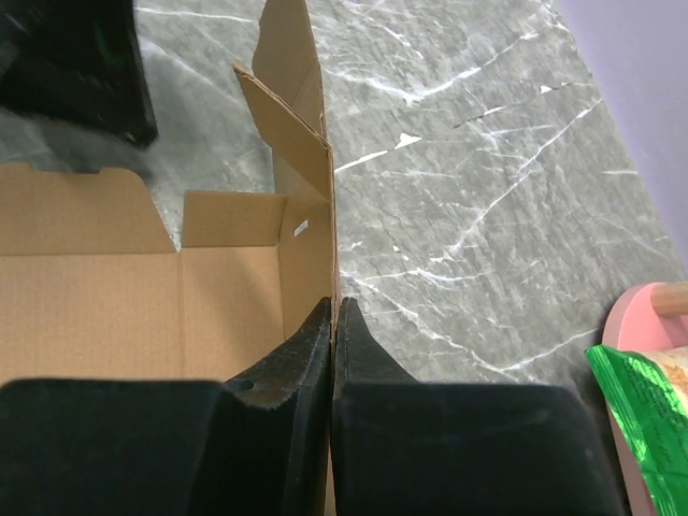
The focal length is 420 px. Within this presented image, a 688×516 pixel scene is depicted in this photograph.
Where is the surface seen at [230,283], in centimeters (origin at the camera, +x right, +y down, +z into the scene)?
(-7.1, 1.6, 24.9)

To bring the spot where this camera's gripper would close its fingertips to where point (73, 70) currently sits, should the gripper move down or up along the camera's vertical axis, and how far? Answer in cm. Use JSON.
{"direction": "up", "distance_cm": 9.1}

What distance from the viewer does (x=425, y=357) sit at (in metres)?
0.302

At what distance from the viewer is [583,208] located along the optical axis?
0.416m

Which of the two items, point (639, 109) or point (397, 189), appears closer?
point (397, 189)

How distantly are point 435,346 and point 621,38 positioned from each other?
40.4 centimetres

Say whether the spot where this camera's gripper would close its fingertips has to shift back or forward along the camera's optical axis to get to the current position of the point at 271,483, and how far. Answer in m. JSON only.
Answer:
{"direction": "back", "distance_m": 0.094}

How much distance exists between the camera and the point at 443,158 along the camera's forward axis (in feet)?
1.140

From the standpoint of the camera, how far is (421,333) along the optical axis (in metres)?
0.304

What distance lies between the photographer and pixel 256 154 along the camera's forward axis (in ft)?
0.906

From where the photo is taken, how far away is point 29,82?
157mm

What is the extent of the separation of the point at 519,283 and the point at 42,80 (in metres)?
0.339

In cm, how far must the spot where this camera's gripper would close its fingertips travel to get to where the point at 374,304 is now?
14.6

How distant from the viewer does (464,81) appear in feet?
1.240

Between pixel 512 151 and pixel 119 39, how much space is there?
0.326 metres

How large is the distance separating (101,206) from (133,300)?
0.052m

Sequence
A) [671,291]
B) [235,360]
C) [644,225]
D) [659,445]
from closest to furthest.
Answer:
[235,360] < [659,445] < [671,291] < [644,225]

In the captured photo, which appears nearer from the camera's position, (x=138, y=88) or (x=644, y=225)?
(x=138, y=88)

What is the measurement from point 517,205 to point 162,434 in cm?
38.5

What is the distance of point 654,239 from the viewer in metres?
0.460

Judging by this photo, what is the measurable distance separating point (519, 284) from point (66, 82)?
333mm

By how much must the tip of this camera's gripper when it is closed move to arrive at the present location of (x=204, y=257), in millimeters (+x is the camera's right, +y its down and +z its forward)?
(-80, -17, 96)

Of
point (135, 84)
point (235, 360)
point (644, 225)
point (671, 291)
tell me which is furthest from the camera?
point (644, 225)

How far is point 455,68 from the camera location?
1.232 ft

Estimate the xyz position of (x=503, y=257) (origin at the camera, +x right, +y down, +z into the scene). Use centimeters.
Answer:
(12.8, 0.1, 35.5)

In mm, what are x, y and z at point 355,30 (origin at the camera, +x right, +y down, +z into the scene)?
(3, -179, 334)
